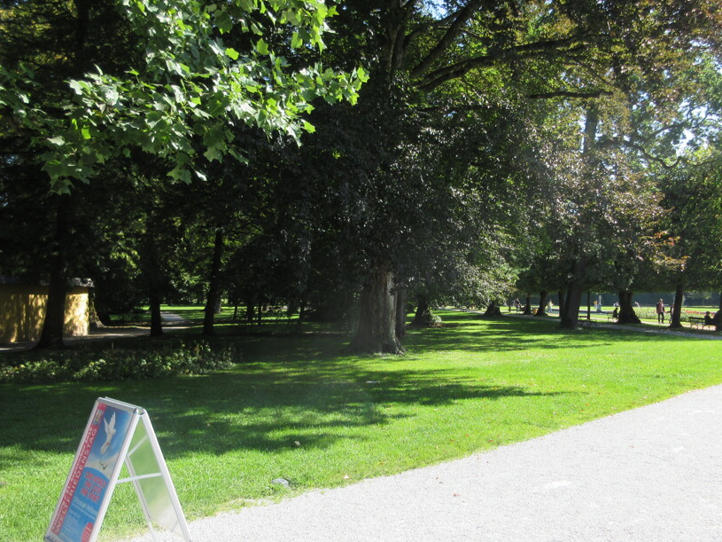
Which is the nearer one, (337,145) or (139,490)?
(139,490)

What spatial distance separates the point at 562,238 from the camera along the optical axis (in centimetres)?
1473

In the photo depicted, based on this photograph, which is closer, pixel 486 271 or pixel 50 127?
pixel 50 127

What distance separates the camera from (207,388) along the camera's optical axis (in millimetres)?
10952

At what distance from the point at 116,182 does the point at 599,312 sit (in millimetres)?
52983

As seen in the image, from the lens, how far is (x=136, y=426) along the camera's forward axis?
12.4ft

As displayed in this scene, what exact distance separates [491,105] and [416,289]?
5.09 metres

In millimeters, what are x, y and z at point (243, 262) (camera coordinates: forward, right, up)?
(16629, -3116, 225)

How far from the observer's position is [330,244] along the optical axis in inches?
489

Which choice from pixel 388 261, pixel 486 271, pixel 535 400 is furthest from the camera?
pixel 486 271

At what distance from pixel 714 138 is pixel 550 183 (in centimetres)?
1709

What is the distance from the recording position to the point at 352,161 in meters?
11.0

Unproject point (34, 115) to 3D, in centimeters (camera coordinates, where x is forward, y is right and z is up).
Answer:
(723, -367, 174)

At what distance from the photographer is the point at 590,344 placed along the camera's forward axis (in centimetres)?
2098

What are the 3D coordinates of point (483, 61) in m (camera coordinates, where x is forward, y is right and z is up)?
(14.99, 2.95, 5.03)

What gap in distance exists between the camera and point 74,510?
151 inches

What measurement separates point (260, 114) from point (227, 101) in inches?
13.2

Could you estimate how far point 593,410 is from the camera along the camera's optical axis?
343 inches

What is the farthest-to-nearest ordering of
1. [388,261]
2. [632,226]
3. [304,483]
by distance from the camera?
[632,226]
[388,261]
[304,483]

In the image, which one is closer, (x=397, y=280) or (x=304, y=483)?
(x=304, y=483)

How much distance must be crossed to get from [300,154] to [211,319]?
15144 millimetres

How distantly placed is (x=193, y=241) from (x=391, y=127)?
14.2 meters

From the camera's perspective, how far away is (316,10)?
6548mm
